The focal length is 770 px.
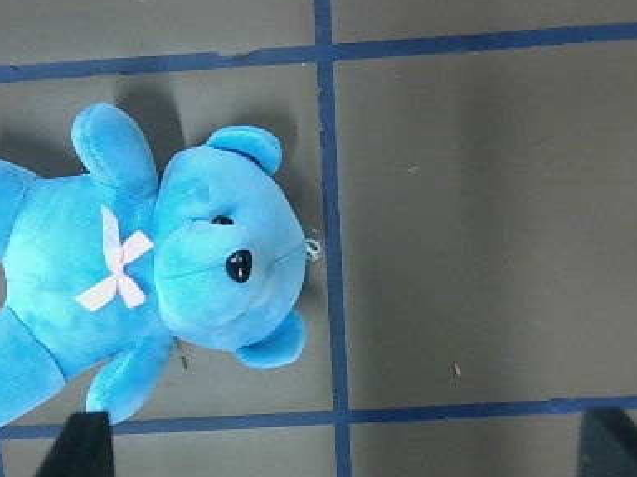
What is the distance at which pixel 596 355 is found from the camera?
0.501 metres

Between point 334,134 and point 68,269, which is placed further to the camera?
point 334,134

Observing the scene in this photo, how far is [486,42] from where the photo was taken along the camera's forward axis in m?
0.465

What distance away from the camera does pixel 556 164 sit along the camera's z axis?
0.484m

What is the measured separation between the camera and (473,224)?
48.6 centimetres

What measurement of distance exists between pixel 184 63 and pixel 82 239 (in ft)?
0.414

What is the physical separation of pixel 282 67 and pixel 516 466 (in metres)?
0.301

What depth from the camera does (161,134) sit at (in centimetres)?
46.8

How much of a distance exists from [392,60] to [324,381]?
20.7 centimetres

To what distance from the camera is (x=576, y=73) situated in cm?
47.2

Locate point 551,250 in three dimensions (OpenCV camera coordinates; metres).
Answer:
(0.147, 0.008, 0.494)

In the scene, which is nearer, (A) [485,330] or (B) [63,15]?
(B) [63,15]

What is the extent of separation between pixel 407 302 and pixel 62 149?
237mm

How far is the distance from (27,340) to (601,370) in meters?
0.354

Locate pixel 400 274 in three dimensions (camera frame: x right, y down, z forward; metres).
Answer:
(0.052, 0.023, 0.488)

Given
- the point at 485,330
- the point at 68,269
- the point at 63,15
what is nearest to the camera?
the point at 68,269

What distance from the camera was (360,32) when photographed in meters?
0.463

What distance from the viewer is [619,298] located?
496 millimetres

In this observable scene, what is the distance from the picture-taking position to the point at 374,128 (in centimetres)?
47.2

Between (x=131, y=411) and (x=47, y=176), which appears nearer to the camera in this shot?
(x=131, y=411)

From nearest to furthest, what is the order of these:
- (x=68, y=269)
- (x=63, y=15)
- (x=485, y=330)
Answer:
1. (x=68, y=269)
2. (x=63, y=15)
3. (x=485, y=330)

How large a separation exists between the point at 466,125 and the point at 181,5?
187 mm

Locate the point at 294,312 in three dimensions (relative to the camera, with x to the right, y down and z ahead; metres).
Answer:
(-0.015, 0.045, 0.465)
